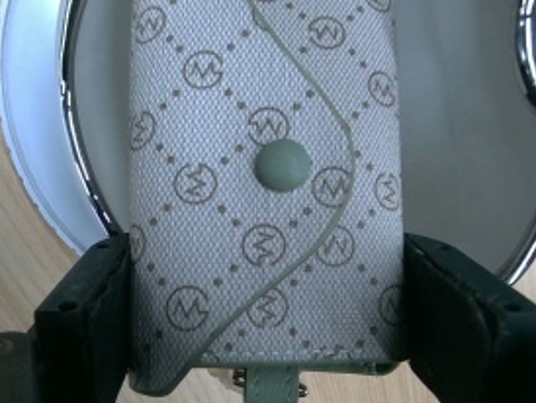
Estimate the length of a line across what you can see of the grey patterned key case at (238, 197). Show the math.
Real size: about 5.4 cm
Edge pixels: (132, 197), (400, 197)
Size in the image = 400 - 132 = 268 px
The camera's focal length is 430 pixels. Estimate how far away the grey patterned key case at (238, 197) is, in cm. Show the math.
Distance = focal length * real size / size in the image = 430 * 5.4 / 268 = 8.7 cm
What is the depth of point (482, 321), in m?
0.066
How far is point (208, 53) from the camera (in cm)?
8.5
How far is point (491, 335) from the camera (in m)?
0.065
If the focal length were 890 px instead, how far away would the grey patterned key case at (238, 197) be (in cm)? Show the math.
Distance = focal length * real size / size in the image = 890 * 5.4 / 268 = 17.9 cm
